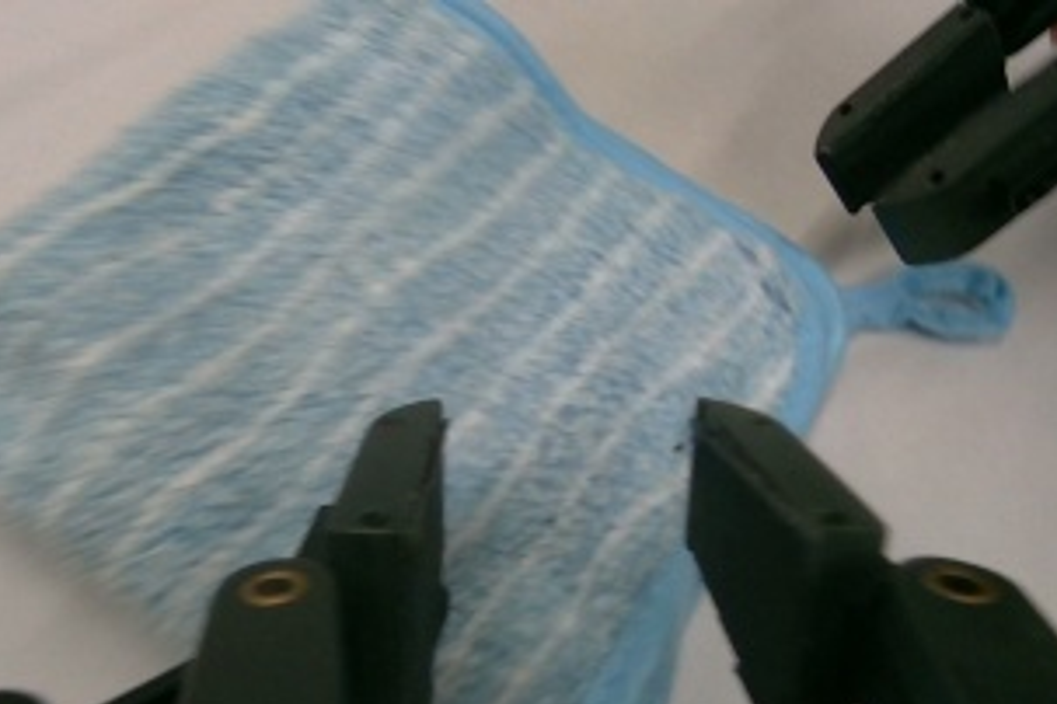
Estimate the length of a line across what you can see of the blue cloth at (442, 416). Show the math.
True size ≈ 15.3 cm
Opposite edges: (104, 153), (690, 610)
Size in the image = √((690 − 104)² + (610 − 153)²) = 743 px
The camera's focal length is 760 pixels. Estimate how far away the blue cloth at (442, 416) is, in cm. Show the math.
Depth = focal length × true size / size in the image = 760 × 15.3 / 743 = 15.7 cm
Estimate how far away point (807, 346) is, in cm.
16.7
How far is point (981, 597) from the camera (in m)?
0.07
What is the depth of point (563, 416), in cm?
15.3
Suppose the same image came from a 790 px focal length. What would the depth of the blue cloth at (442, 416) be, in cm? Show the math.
Depth = focal length × true size / size in the image = 790 × 15.3 / 743 = 16.3 cm
